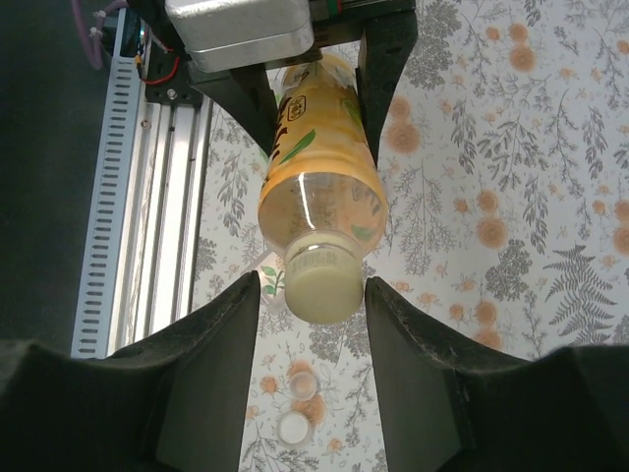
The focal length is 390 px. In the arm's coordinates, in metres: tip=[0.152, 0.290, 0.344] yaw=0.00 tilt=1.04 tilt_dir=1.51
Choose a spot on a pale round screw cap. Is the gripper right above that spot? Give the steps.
Pale round screw cap: pixel (320, 291)
Going straight down, the gripper lands at: (311, 284)
Error right in the picture ≈ 0.003 m
Error up in the picture ≈ -0.003 m
Picture right, in the arm's axes = (cos(yaw), sin(yaw)) = (cos(0.00), sin(0.00)) = (1.000, 0.000)
Picture up, in the arm's axes = (-sin(yaw), cos(yaw)) = (0.000, 1.000)
Move = error right × picture right + error up × picture up = 0.003 × (1.000, 0.000) + (-0.003) × (0.000, 1.000) = (0.003, -0.003) m
New position = tip + move = (0.152, 0.290) + (0.003, -0.003) = (0.155, 0.287) m
Length of the move = √(0.003² + (-0.003)²) = 0.004 m
Lined up (within 0.02 m)? 0.004 < 0.02, so yes
